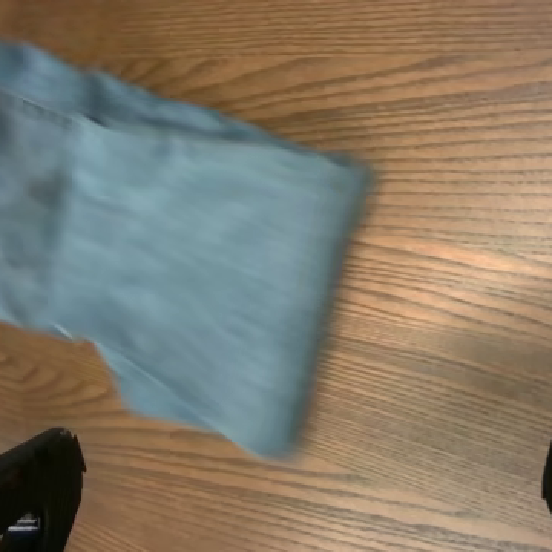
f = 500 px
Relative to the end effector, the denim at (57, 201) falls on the left.
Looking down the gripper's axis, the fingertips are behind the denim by thirty-four centimetres.
